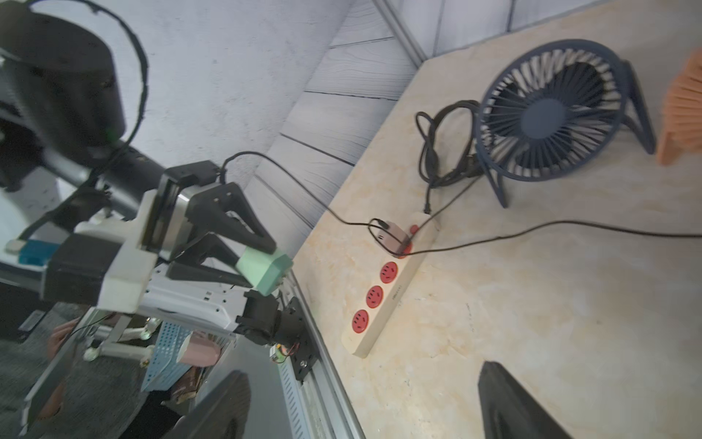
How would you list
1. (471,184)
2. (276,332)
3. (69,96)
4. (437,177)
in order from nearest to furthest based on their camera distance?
(69,96) < (471,184) < (437,177) < (276,332)

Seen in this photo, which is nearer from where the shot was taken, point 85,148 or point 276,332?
point 85,148

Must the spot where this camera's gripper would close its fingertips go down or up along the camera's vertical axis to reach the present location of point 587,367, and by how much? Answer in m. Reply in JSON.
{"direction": "down", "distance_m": 0.061}

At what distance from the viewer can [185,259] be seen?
23.1 cm

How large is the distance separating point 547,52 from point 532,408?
0.33 metres

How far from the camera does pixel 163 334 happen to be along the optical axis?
28.83 inches

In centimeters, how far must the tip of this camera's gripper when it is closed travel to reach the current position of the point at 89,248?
18.0

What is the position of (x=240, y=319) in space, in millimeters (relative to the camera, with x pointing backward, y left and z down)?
(-431, 189, 139)

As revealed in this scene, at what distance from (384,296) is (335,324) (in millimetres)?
150

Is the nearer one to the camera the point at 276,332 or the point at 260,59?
the point at 276,332

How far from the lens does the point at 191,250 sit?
23.9 centimetres

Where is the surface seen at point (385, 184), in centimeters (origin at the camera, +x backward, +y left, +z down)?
(-57.2, -8.8, -10.7)

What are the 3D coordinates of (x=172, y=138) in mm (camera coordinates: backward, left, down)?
(-697, 498, -254)

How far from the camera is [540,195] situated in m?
0.31

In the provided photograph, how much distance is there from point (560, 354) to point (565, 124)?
0.22 metres

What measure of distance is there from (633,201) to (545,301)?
126 mm

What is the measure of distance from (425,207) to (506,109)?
172mm

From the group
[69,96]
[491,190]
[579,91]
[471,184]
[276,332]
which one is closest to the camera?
[69,96]

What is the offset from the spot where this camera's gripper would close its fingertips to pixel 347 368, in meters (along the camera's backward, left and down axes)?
(-0.328, 0.006, 0.164)

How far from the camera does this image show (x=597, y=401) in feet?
0.69

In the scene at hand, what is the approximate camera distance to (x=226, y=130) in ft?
2.45

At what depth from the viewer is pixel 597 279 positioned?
24.1 cm

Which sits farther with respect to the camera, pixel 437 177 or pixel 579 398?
pixel 437 177

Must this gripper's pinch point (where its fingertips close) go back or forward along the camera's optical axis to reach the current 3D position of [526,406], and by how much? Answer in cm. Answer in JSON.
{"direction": "back", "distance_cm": 2.5}

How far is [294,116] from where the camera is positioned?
0.72 metres

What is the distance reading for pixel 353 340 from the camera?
0.41 metres

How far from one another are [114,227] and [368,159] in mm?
592
